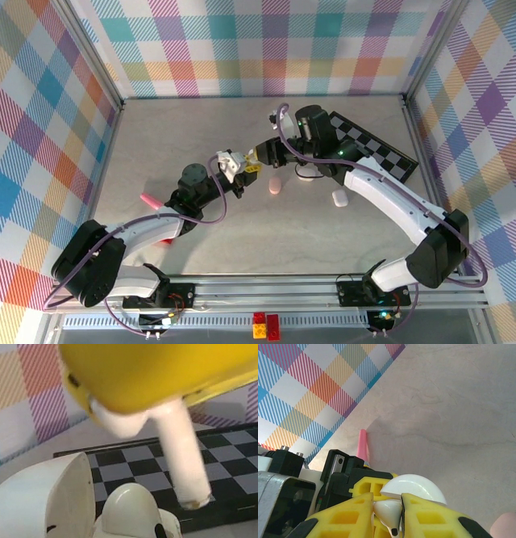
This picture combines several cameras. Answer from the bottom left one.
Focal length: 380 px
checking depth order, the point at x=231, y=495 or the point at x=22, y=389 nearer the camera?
The point at x=231, y=495.
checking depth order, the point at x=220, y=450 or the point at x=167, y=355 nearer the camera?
The point at x=167, y=355.
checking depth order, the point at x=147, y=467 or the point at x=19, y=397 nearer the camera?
The point at x=147, y=467.
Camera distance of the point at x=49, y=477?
2.6in.
